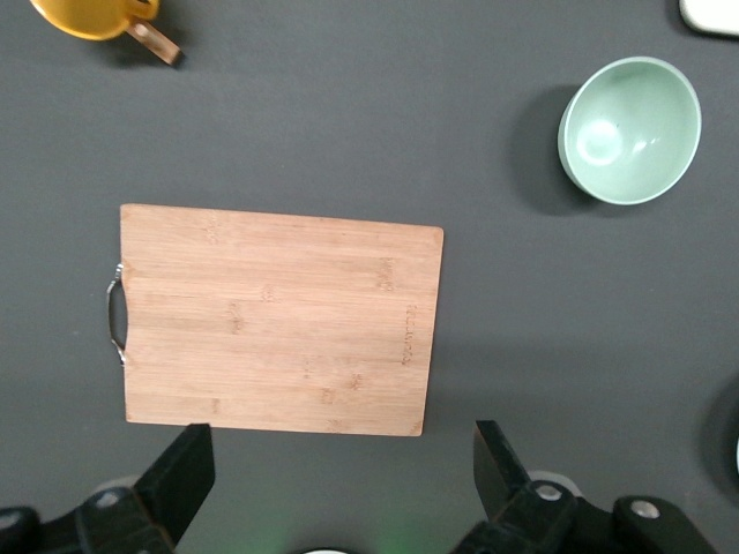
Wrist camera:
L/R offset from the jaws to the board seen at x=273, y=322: Left: 9.7cm
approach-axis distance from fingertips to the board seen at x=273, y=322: 31.5cm
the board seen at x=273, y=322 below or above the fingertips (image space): Above
